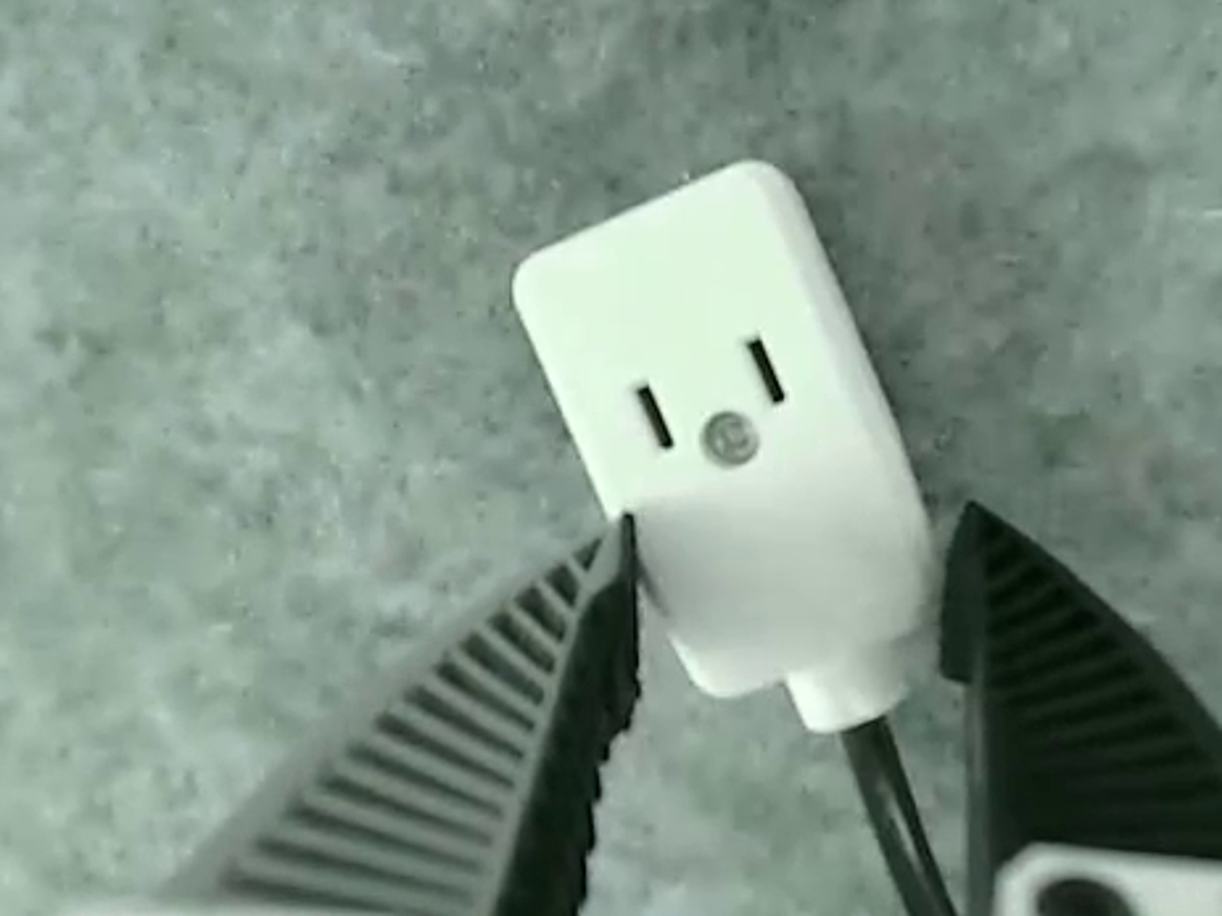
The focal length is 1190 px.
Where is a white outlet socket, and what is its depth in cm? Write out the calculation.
Pixel: (711, 381)
Opposite edges: (633, 514), (887, 405)
Span in pixels = √((887 − 633)² + (514 − 405)²) = 276 px
Physical span ≈ 2.8 cm
Depth = focal length × physical span ÷ span in pixels = 1190 × 2.8 ÷ 276 = 12.1 cm
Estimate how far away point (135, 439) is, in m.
0.145
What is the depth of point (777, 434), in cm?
11.7
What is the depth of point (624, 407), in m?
0.119
